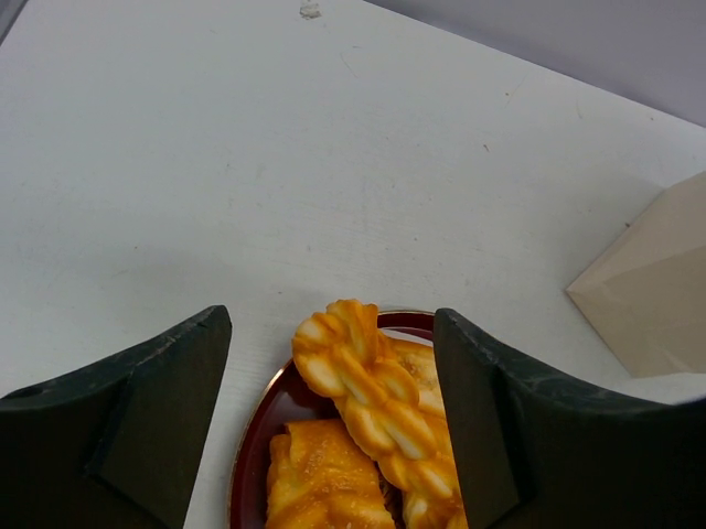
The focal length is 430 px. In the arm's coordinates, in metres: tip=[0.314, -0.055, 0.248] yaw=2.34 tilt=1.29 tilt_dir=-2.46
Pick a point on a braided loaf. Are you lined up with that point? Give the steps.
Braided loaf: pixel (381, 382)
Spot straight below the gripper: (262, 388)
Gap right in the image ≈ 0.081 m
Gap up in the image ≈ 0.003 m
Image right, in the arm's axes = (cos(yaw), sin(yaw)) = (cos(2.34), sin(2.34)) = (-0.696, 0.718)
Image up, in the arm's axes = (-sin(yaw), cos(yaw)) = (-0.718, -0.696)
Move = gap right × image right + gap up × image up = 0.081 × (-0.696, 0.718) + 0.003 × (-0.718, -0.696) = (-0.059, 0.056) m
New position = tip + move = (0.314, -0.055) + (-0.059, 0.056) = (0.255, 0.001) m
Distance to move = √((-0.059)² + 0.056²) = 0.081 m
Lined up (within 0.02 m)? 0.081 ≥ 0.02, so no
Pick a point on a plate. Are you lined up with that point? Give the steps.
Plate: pixel (288, 401)
Spot straight below the gripper: (262, 388)
Gap right in the image ≈ 0.023 m
Gap up in the image ≈ -0.007 m
Image right, in the arm's axes = (cos(yaw), sin(yaw)) = (cos(2.34), sin(2.34)) = (-0.696, 0.718)
Image up, in the arm's axes = (-sin(yaw), cos(yaw)) = (-0.718, -0.696)
Move = gap right × image right + gap up × image up = 0.023 × (-0.696, 0.718) + (-0.007) × (-0.718, -0.696) = (-0.011, 0.021) m
New position = tip + move = (0.314, -0.055) + (-0.011, 0.021) = (0.303, -0.034) m
Distance to move = √((-0.011)² + 0.021²) = 0.024 m
Lined up (within 0.02 m)? 0.024 ≥ 0.02, so no
